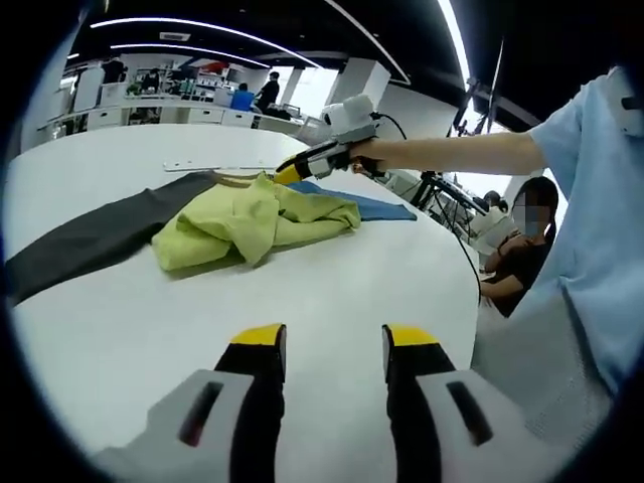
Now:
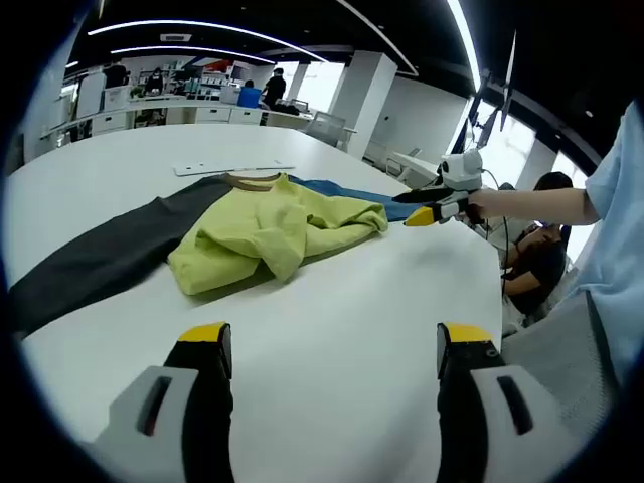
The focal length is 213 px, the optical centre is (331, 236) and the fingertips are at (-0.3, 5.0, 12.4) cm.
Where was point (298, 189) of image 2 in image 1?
[275, 186]
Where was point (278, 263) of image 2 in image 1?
[248, 247]
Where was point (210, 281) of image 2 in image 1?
[186, 259]
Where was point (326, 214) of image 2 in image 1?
[299, 209]
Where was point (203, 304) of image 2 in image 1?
[179, 279]
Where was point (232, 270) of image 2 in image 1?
[207, 251]
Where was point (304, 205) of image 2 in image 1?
[279, 200]
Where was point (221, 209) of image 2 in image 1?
[202, 200]
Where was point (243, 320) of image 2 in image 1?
[212, 296]
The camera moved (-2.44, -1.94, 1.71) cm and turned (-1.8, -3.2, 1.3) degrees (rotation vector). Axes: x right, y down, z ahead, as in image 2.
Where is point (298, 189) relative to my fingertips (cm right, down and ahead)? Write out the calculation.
In image 1: (275, 186)
Lens distortion: too large to triangulate
Estimated depth ≈ 33.6 cm
Right of the camera ≈ -5.4 cm
Down from the camera ≈ -7.5 cm
From the fingertips = (right, down, depth) − fingertips = (-5.4, -7.5, 33.6) − (-0.3, 5.0, 12.4) = (-5.1, -12.5, 21.2) cm
Between the fingers? no
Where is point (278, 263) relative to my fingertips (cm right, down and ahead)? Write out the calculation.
In image 1: (248, 247)
Lens distortion: small
Corrected for the turn = (248, 247) rotated by (1.8, 3.2, -1.3) degrees = (262, 242)
Shift in y = 242 − 263 = -21 px
Pixels from centre = 242 − 236 = 6 px
Depth = (focal length × move down − pixels from centre × move ahead) / shift = (213 × (-1.94) − 6 × 1.71) / (-21) = (-413.22 − 10.26) / (-21) = -423.48 / (-21) = 20.2 cm
Right of the camera ≈ -5.2 cm
Down from the camera ≈ 2.6 cm
From the fingertips = (right, down, depth) − fingertips = (-5.2, 2.6, 20.2) − (-0.3, 5.0, 12.4) = (-4.9, -2.4, 7.8) cm
Between the fingers? no
